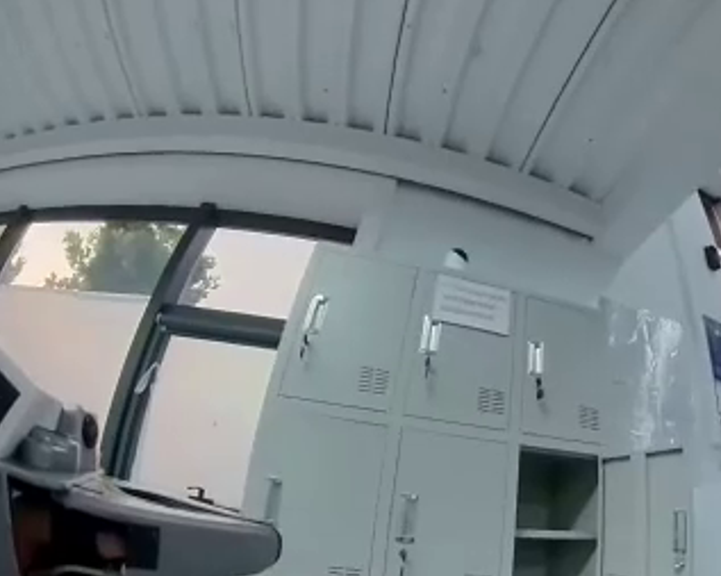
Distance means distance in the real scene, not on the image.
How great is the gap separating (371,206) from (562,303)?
1.141 meters

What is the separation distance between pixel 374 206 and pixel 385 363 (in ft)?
3.806

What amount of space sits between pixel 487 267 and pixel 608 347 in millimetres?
788

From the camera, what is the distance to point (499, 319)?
0.879 m

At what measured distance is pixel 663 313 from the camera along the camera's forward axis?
55.69 inches

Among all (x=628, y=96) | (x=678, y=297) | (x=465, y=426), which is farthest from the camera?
(x=678, y=297)

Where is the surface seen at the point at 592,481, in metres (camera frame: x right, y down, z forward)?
(0.623, 0.519, 0.693)

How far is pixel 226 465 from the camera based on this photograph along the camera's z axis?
54.34 inches

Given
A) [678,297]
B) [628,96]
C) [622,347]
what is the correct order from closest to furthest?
[622,347]
[628,96]
[678,297]

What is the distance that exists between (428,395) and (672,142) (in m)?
1.469

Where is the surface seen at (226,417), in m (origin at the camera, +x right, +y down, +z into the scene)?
(-0.610, 0.518, 1.497)

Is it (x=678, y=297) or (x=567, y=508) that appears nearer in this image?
(x=567, y=508)

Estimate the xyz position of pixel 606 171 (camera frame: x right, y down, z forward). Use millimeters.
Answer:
(1191, -704, 1548)

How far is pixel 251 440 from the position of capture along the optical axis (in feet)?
4.682

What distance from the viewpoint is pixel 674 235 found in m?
1.801

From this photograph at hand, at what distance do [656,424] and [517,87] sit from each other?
5.038 ft

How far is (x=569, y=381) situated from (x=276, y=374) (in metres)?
0.741

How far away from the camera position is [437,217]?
5.776 feet

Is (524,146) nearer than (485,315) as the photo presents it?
No

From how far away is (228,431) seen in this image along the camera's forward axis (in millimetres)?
1463

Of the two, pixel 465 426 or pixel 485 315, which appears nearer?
pixel 465 426

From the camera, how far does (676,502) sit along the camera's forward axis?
0.398 m

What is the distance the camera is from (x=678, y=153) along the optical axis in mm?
1082
